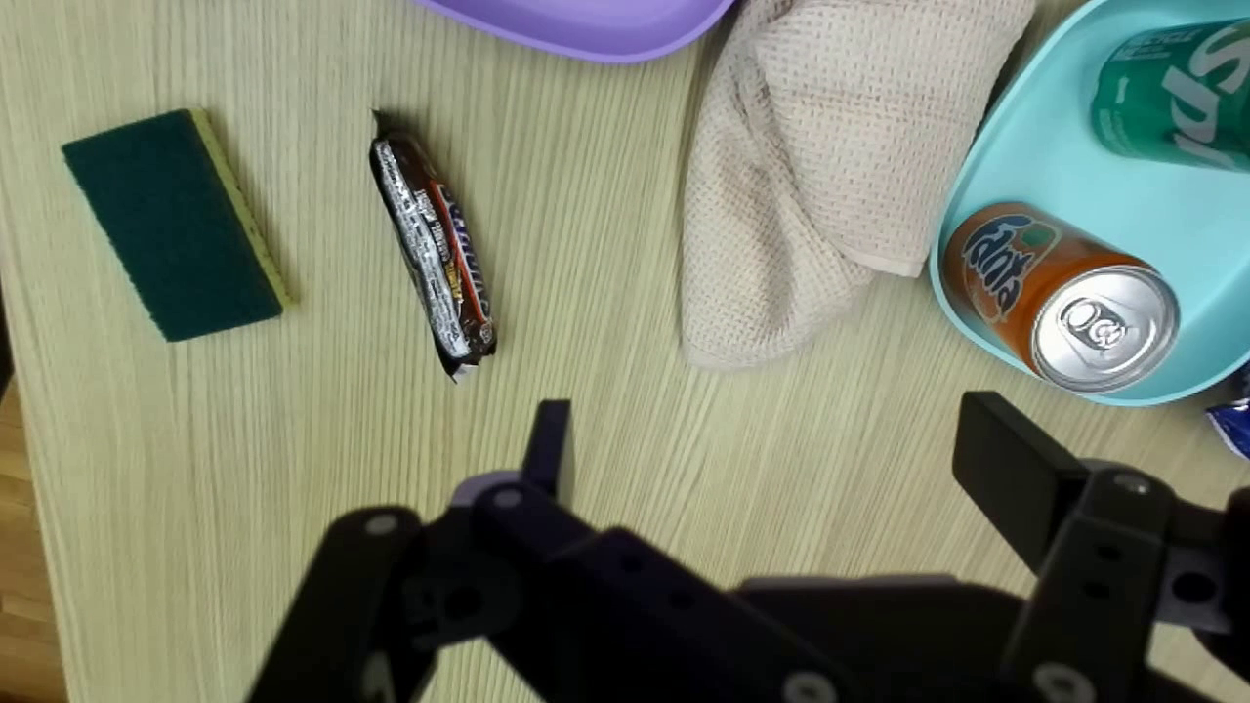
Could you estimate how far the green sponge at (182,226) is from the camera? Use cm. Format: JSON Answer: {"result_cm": 36.2}
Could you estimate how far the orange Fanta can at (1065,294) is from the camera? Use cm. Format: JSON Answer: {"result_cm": 27.1}
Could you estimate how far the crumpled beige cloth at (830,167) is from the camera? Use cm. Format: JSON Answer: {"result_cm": 29.4}
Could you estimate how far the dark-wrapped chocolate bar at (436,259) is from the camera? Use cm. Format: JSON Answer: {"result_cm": 36.1}
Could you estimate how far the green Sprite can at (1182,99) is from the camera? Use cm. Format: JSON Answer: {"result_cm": 27.4}
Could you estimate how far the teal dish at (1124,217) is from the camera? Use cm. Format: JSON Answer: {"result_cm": 35.9}
